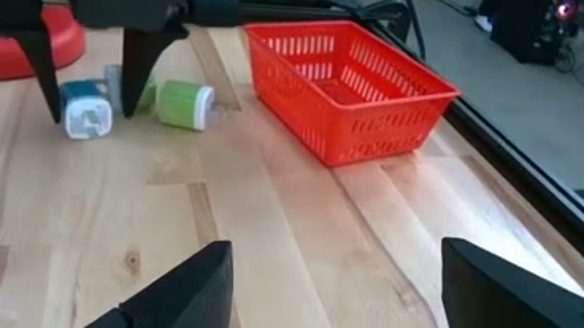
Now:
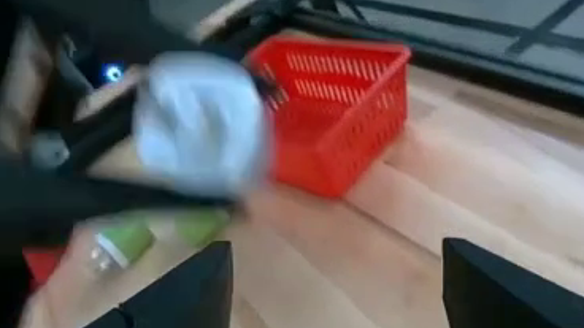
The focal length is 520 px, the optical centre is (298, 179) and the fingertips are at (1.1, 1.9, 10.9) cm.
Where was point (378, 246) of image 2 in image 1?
[341, 217]
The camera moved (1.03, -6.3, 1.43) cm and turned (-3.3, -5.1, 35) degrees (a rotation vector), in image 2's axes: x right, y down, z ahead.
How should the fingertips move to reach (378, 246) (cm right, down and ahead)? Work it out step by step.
Match in image 1: (341, 217)
Lens distortion: small
Corrected for the turn = (341, 217) rotated by (3.3, 5.1, -35) degrees = (391, 143)
Disparity in y = 143 - 246 = -103 px
Pixels from centre = 143 - 179 = -36 px
Depth = (focal length × move down - pixels from centre × move ahead) / disparity = (520 × (-6.3) - (-36) × 1.43) / (-103) = (-3276 - (-51.48)) / (-103) = -3224.52 / (-103) = 31.3 cm
Right of the camera = (x - centre x) × depth / focal length = (378 - 298) × 31.3 / 520 = 4.8 cm
Down from the camera = (y - centre y) × depth / focal length = (246 - 179) × 31.3 / 520 = 4.0 cm
Offset = (right, down, depth) - fingertips = (4.8, 4.0, 31.3) - (1.1, 1.9, 10.9) = (3.7, 2.1, 20.4) cm
Between the fingers? no
